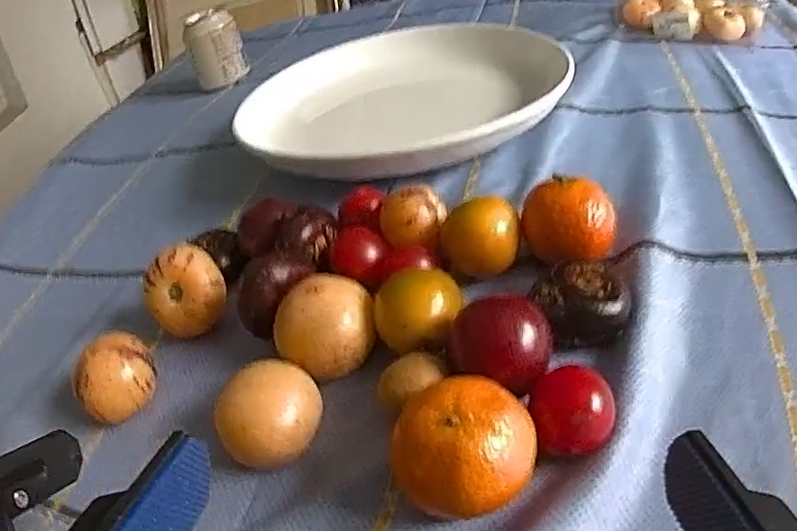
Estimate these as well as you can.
### If the only one of the glossy red round fruit located at 361,207 and the large orange fruit located at 461,447 left unmoved is the one nearest the lens, is the large orange fruit located at 461,447 left unmoved? Answer in JSON.
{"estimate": "yes"}

### Putting the glossy red round fruit located at 361,207 into the spot the red tomato located at 571,403 currently occupies means moving it which way in the image, right or left? Answer in JSON.
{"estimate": "right"}

### Which of the large orange fruit located at 461,447 or the glossy red round fruit located at 361,207 would a wiper moving downward from the image's top border reach sooner? Answer in JSON.
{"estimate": "the glossy red round fruit"}

### If this photo were printed on thin paper and held up to a light, would the glossy red round fruit located at 361,207 look to the right or left of the red tomato located at 571,403 when seen from the front? Answer in JSON.
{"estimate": "left"}

